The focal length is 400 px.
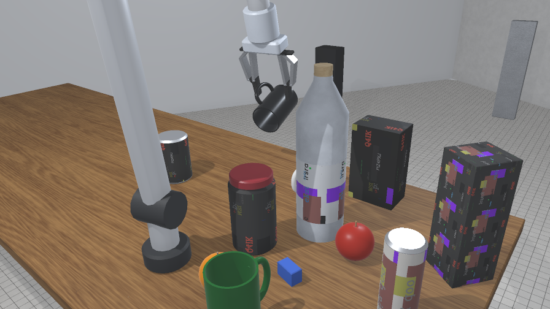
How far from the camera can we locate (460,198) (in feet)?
1.853

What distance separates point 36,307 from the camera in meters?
1.673

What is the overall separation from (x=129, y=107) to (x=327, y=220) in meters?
0.377

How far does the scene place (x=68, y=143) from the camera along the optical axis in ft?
3.903

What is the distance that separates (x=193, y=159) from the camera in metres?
1.061

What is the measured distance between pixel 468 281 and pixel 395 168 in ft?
0.787

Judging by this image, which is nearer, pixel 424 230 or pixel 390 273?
pixel 390 273

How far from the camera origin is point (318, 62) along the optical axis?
2808mm

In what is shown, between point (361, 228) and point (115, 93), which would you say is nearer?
point (115, 93)

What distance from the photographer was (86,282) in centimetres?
64.4

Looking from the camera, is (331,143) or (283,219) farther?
(283,219)

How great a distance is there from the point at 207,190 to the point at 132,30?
0.464m

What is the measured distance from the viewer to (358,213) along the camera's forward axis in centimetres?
80.6

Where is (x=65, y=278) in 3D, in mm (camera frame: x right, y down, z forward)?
(-342, 203, 655)

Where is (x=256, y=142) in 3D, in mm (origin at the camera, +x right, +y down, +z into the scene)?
(-54, -34, 1156)

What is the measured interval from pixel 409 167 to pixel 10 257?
2391mm

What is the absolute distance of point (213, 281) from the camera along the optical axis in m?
0.533
